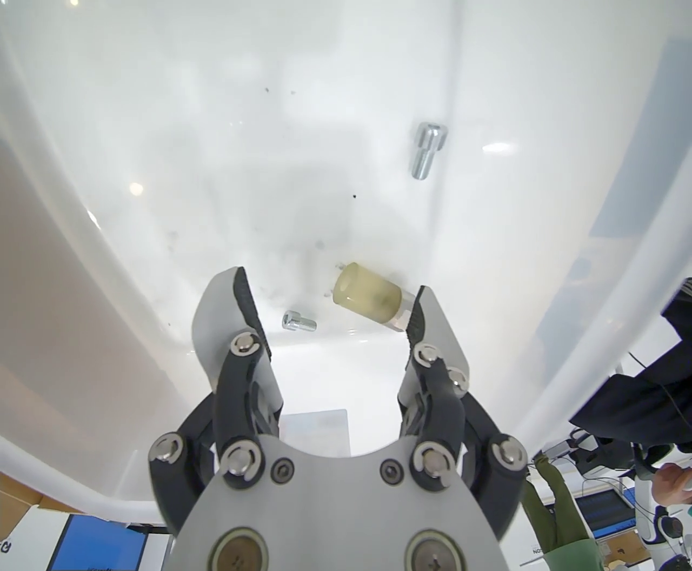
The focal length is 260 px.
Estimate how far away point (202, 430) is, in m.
0.075
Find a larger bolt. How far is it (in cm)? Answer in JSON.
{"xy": [427, 150], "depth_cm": 11.2}
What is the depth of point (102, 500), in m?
0.113
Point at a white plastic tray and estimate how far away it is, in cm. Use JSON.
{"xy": [161, 135], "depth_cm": 10.7}
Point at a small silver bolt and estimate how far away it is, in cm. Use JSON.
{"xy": [298, 321], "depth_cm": 16.8}
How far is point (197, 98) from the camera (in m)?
0.100
